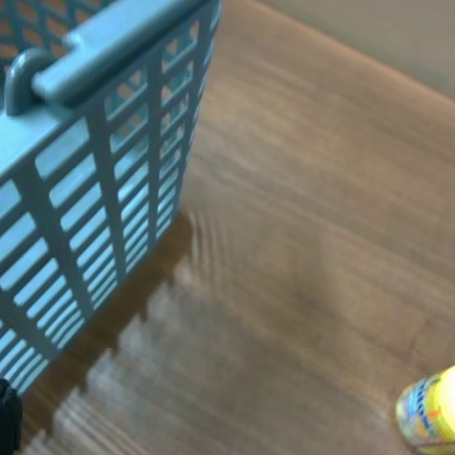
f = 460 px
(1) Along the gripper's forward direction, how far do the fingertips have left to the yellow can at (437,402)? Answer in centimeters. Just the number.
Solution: 15.7
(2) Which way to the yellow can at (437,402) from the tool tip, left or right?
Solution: right
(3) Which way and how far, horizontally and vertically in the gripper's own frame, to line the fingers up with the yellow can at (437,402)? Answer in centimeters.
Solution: 12.8 right and 15.9 down
